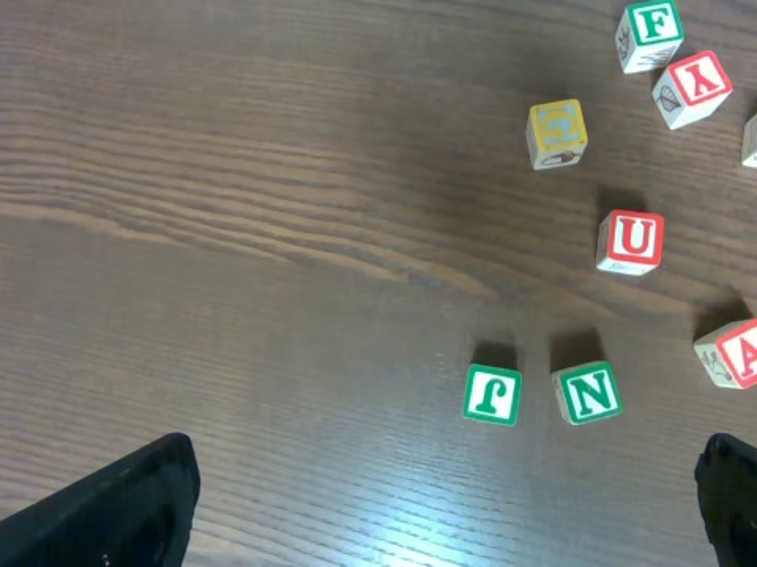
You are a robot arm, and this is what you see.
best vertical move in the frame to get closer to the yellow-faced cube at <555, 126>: up
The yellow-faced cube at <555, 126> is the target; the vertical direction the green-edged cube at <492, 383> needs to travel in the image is up.
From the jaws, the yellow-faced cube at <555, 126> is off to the right as seen in the photo.
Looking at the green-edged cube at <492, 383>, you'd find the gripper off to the left in this shot.
